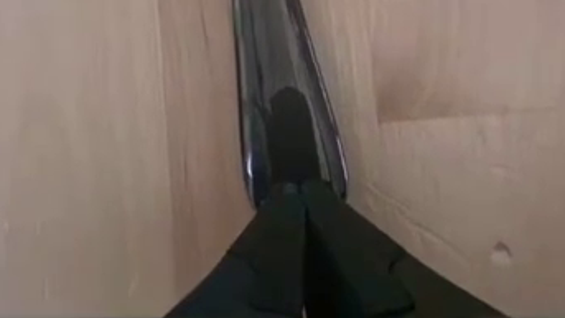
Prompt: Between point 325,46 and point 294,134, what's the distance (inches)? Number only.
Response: 0.8

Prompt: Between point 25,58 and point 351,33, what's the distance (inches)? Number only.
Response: 2.9

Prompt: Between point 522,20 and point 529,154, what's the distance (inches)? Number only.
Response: 1.1

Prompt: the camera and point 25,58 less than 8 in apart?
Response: yes

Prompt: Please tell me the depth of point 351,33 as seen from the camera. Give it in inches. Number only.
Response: 4.5

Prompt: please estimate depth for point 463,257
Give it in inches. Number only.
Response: 4.4

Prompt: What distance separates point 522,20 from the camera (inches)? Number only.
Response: 4.4

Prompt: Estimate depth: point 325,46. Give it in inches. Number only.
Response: 4.5

